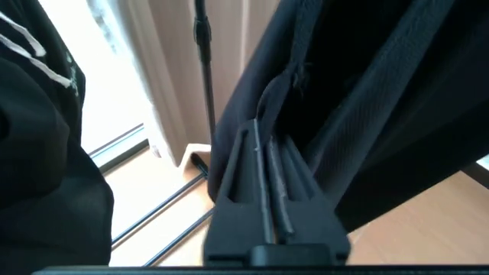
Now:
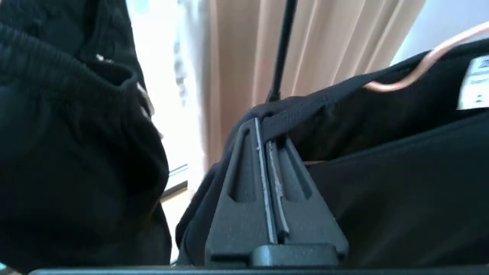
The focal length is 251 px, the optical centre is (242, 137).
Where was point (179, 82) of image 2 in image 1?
[99, 21]
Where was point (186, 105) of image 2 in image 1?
[116, 50]
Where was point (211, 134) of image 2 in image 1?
[155, 82]
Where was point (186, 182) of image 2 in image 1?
[145, 141]
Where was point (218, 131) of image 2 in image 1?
[165, 80]
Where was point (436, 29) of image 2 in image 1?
out of view
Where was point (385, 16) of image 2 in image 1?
out of view
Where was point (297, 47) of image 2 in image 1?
out of view
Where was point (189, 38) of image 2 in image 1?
out of view
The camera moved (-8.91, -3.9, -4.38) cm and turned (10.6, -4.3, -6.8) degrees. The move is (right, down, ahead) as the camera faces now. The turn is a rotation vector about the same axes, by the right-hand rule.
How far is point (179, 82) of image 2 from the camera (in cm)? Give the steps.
In image 1: (99, 21)
Lens distortion: small
Corrected for the turn = (99, 21) rotated by (-10.6, 4.3, 6.8) degrees = (142, 63)
Disparity in x = 142 - 179 = -37 px
Pixels from centre = 142 - 242 = -100 px
Depth = (focal length * move right - pixels from centre * move ahead) / disparity = (251 * (-8.91) - (-100) * (-4.38)) / (-37) = (-2236.41 - 438) / (-37) = -2674.41 / (-37) = 72.3 cm
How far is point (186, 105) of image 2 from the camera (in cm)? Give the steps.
In image 1: (116, 50)
Lens distortion: small
Corrected for the turn = (116, 50) rotated by (-10.6, 4.3, 6.8) degrees = (152, 89)
Disparity in x = 152 - 186 = -34 px
Pixels from centre = 152 - 242 = -90 px
Depth = (focal length * move right - pixels from centre * move ahead) / disparity = (251 * (-8.91) - (-90) * (-4.38)) / (-34) = (-2236.41 - 394.2) / (-34) = -2630.61 / (-34) = 77.4 cm
